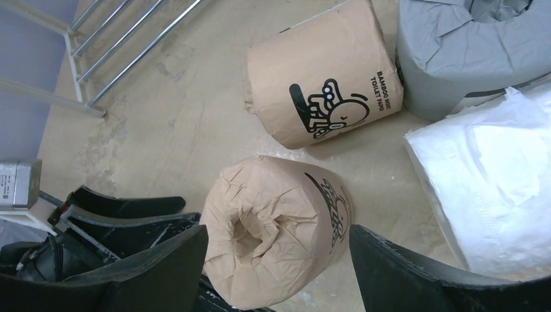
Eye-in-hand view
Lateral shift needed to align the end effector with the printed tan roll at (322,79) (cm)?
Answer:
Right by 3.7 centimetres
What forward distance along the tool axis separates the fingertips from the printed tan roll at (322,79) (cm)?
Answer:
12.0 centimetres
